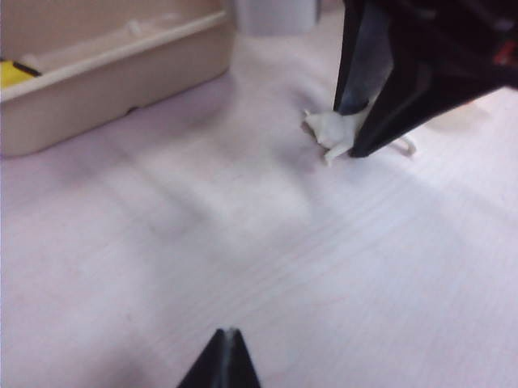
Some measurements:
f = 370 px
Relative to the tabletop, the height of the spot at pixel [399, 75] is 0.05 m.
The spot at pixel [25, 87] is 0.05 m above the tabletop.
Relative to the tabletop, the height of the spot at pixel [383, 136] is 0.02 m.
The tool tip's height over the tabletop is 0.05 m.
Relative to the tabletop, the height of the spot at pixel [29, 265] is 0.00 m.
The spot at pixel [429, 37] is 0.08 m above the tabletop.
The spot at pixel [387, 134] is 0.02 m above the tabletop.
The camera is 0.15 m above the tabletop.
